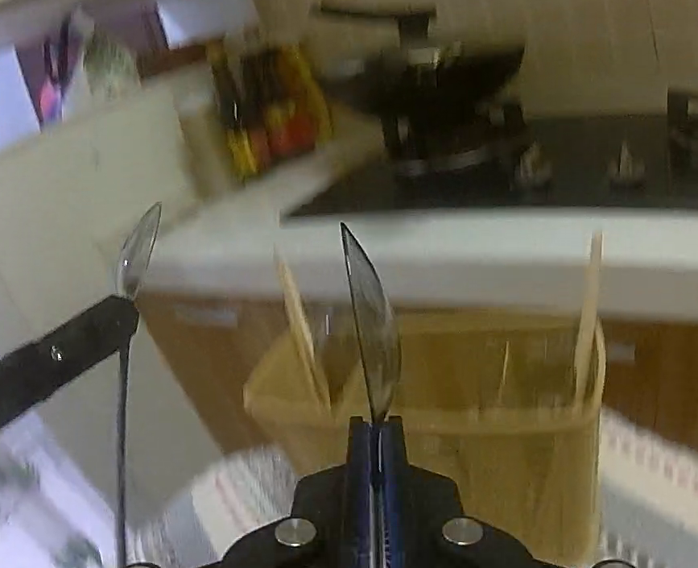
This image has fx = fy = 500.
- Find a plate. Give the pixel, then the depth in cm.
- This photo doesn't show any plate.
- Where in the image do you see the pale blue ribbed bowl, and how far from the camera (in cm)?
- I can't see the pale blue ribbed bowl here.
